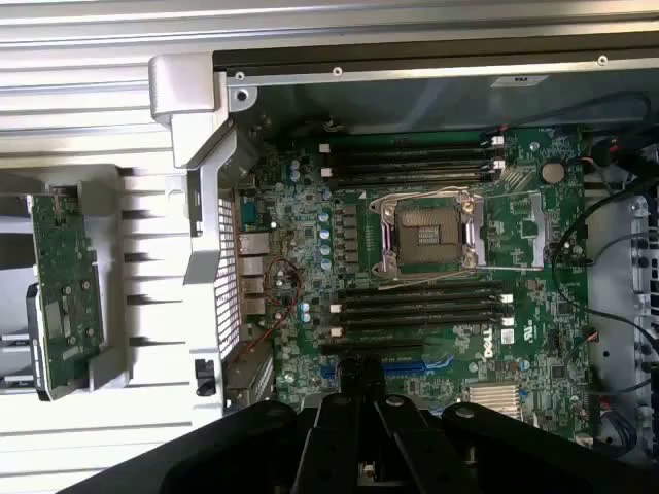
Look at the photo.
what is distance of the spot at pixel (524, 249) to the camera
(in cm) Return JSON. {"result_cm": 36.1}
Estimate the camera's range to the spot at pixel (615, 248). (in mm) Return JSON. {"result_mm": 359}
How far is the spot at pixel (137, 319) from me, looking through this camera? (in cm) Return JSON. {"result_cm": 37.8}
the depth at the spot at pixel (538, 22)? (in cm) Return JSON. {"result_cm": 36.2}
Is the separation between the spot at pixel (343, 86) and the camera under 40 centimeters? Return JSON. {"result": true}
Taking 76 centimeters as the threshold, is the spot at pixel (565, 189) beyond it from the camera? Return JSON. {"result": false}
